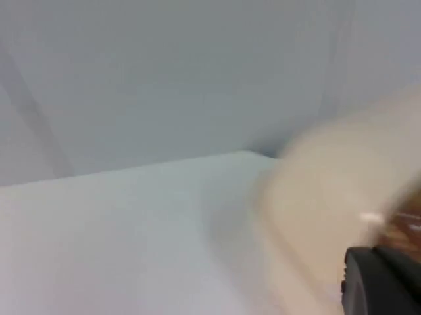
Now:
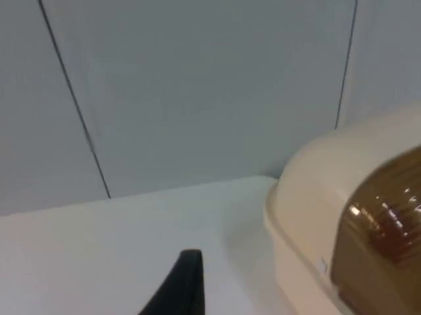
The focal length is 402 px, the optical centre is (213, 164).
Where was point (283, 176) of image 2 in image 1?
[279, 167]
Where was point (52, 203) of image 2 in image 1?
out of view
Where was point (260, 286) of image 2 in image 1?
[245, 287]
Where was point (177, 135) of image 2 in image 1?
[148, 102]
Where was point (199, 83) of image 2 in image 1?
[175, 37]
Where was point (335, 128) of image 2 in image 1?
[340, 94]
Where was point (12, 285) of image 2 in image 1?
out of view
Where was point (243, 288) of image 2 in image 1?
[226, 289]
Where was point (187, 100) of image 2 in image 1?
[159, 59]
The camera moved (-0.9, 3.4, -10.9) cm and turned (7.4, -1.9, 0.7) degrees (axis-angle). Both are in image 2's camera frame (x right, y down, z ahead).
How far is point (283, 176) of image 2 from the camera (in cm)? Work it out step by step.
Match in image 1: (279, 167)
Lens distortion: small
Without the rotation = (279, 167) rotated by (-7.4, 1.9, -0.7) degrees = (294, 219)
Disparity in y = 219 - 176 = 43 px
Pixels from centre = 219 - 164 = 55 px
Depth = (focal length * move down - pixels from centre * move ahead) / disparity = (402 * 3.4 - 55 * (-10.9)) / 43 = (1366.8 - (-599.5)) / 43 = 1966.3 / 43 = 45.7 cm
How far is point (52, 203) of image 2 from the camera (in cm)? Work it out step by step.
Match in image 1: out of view, so can't triangulate
Estimated depth ≈ 68.0 cm
